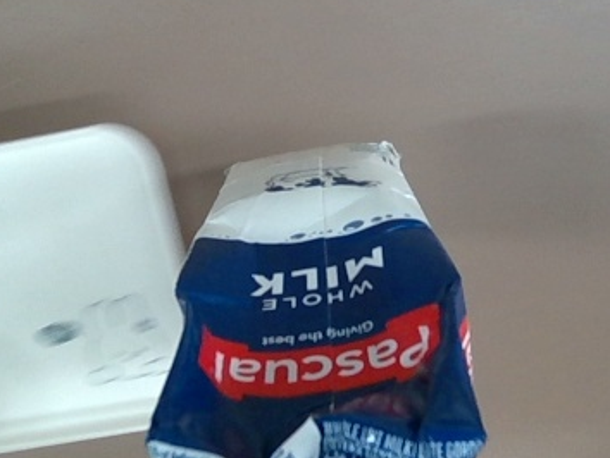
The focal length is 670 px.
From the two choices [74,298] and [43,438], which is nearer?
[74,298]

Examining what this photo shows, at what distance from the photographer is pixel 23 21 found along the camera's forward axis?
434mm

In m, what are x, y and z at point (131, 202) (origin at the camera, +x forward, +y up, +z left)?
(0.459, 0.018, 0.115)

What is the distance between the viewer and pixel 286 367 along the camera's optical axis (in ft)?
0.395

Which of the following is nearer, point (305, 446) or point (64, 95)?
point (305, 446)

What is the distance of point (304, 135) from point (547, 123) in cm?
15.8

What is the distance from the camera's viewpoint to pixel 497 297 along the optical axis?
0.456 m

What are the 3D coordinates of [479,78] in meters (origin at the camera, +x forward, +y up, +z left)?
(0.414, 0.096, -0.112)

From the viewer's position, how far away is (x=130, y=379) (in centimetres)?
49.7

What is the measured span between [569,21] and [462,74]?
2.92 inches

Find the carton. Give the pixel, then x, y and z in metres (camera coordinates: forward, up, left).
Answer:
(323,355), at (0.122, -0.023, -0.004)

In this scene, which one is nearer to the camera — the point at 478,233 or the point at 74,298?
the point at 478,233

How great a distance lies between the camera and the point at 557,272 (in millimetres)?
446

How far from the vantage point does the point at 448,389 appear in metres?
0.113

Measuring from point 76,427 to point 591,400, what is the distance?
1.240 feet

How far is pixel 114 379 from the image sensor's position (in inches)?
19.60

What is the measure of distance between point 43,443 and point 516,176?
0.395m

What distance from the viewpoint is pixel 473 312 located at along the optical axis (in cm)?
46.0
